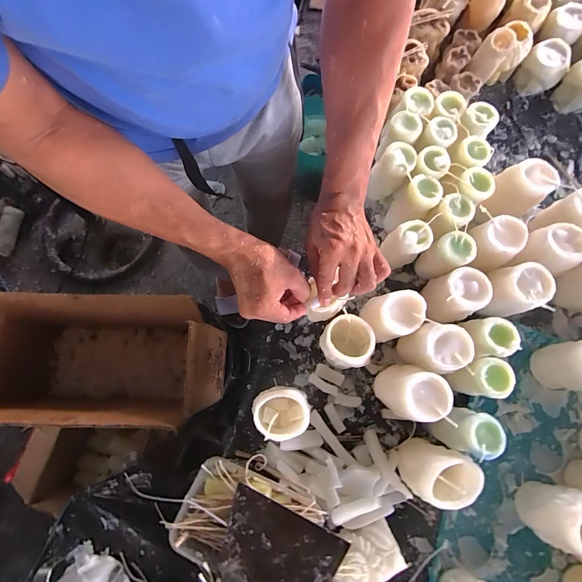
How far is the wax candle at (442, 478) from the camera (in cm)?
42.2
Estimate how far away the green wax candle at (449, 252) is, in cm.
49.8
